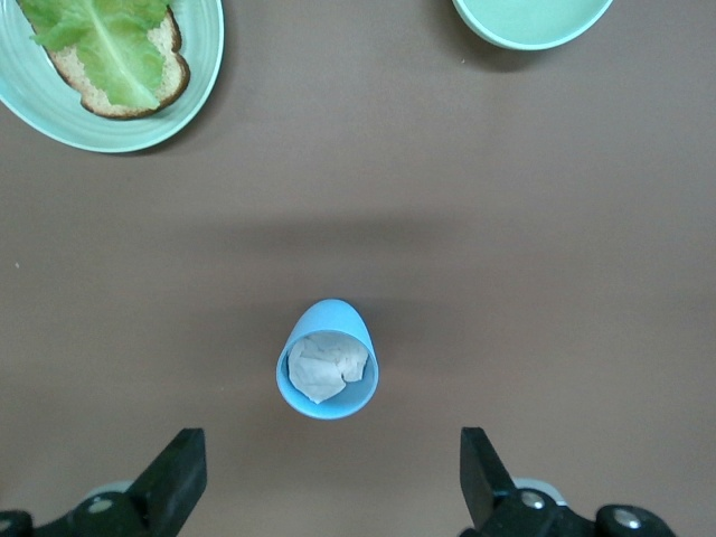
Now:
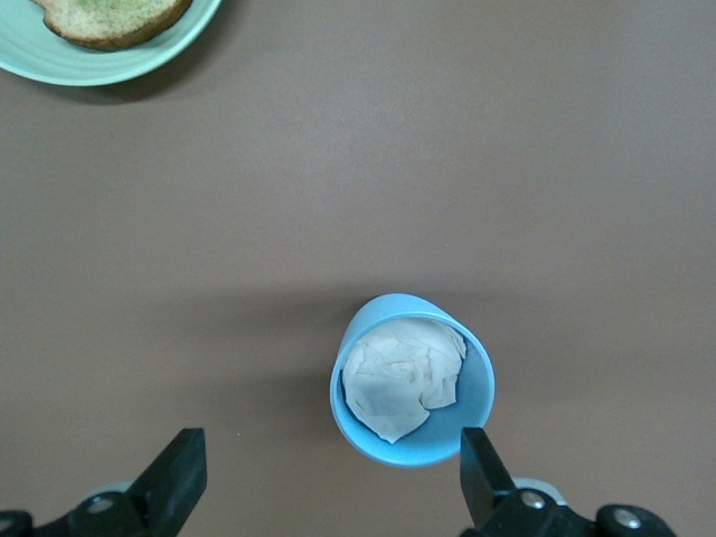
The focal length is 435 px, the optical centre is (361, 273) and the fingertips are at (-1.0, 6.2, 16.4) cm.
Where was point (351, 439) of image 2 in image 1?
[290, 402]
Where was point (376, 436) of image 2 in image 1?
[307, 399]
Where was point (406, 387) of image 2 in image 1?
[333, 367]
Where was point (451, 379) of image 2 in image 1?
[361, 364]
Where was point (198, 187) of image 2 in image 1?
[194, 217]
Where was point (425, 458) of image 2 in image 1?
[340, 413]
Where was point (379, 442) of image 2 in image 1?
[309, 403]
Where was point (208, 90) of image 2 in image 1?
[203, 147]
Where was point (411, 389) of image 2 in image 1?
[336, 369]
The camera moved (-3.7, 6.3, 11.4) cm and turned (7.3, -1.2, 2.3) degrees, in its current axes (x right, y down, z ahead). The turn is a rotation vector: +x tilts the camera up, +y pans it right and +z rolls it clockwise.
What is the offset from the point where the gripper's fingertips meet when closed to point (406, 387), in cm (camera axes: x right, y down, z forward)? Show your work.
Same point in image 1: (333, 367)
Lens distortion: small
Corrected for the turn = (333, 367) rotated by (-7.3, 1.2, -2.3) degrees = (346, 428)
Disparity in x = 346 − 406 = -60 px
Pixels from centre = 346 − 361 = -15 px
Depth = (focal length × move right − pixels from centre × move ahead) / disparity = (435 × (-3.7) − (-15) × 11.4) / (-60) = (-1609.5 − (-171)) / (-60) = -1438.5 / (-60) = 24.0 cm
Right of the camera = (x − centre x) × depth / focal length = (406 − 361) × 24.0 / 435 = 2.5 cm
Down from the camera = (y − centre y) × depth / focal length = (387 − 273) × 24.0 / 435 = 6.3 cm
Offset = (right, down, depth) − fingertips = (2.5, 6.3, 24.0) − (-1.0, 6.2, 16.4) = (3.5, 0.1, 7.6) cm
Between the fingers? no
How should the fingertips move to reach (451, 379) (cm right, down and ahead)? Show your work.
Same point in image 1: (361, 364)
Lens distortion: small
Corrected for the turn = (361, 364) rotated by (-7.3, 1.2, -2.3) degrees = (375, 424)
Disparity in x = 375 − 451 = -76 px
Pixels from centre = 375 − 361 = 14 px
Depth = (focal length × move right − pixels from centre × move ahead) / disparity = (435 × (-3.7) − 14 × 11.4) / (-76) = (-1609.5 − 159.6) / (-76) = -1769.1 / (-76) = 23.3 cm
Right of the camera = (x − centre x) × depth / focal length = (451 − 361) × 23.3 / 435 = 4.8 cm
Down from the camera = (y − centre y) × depth / focal length = (379 − 273) × 23.3 / 435 = 5.7 cm
Offset = (right, down, depth) − fingertips = (4.8, 5.7, 23.3) − (-1.0, 6.2, 16.4) = (5.8, -0.5, 6.9) cm
Between the fingers? no
